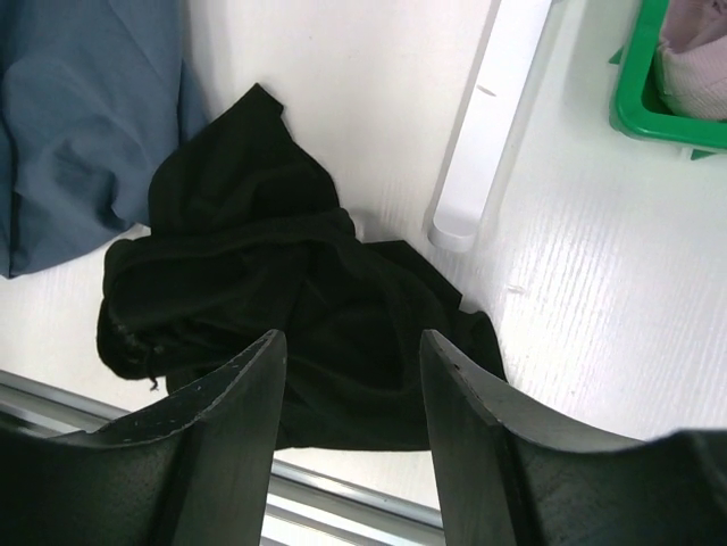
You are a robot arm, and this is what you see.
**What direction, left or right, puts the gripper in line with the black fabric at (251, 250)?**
left

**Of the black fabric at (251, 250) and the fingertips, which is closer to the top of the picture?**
the black fabric at (251, 250)

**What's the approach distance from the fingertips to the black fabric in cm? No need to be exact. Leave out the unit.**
10

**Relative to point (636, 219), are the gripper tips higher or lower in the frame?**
lower

